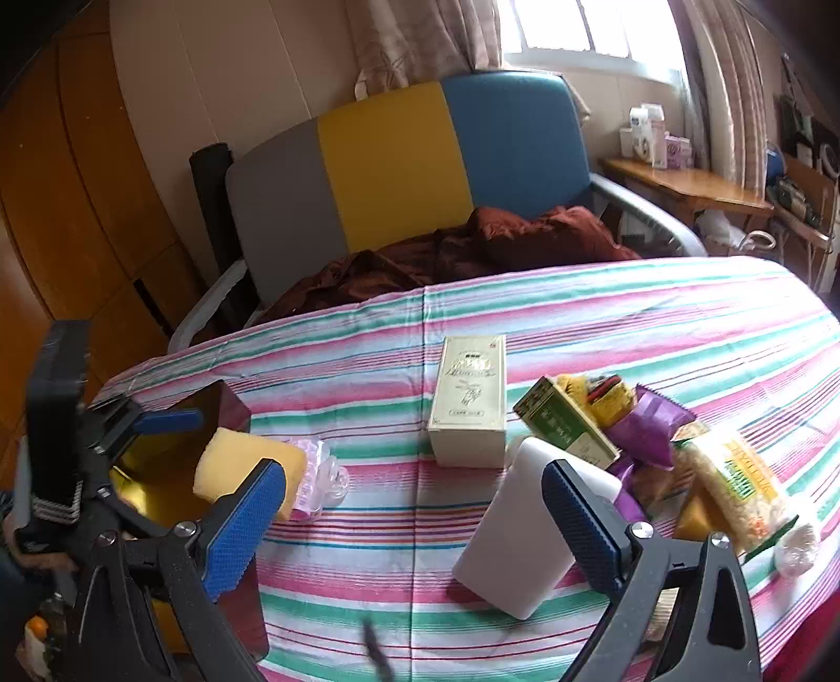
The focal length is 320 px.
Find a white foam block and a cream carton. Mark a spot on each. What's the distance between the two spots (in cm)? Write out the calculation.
White foam block: at (525, 550), depth ≈ 14.0 cm
Cream carton: at (466, 398), depth ≈ 22.1 cm
Gap in the image plane ≈ 7.6 cm
Depth gap = 22.1 - 14.0 = 8.1 cm
Straight-line distance = sqrt(gap in the image plane^2 + depth gap^2) = sqrt(7.6^2 + 8.1^2) = 11.1 cm
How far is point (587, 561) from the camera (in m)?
0.067
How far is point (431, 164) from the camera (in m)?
0.757
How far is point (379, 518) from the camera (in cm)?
21.6
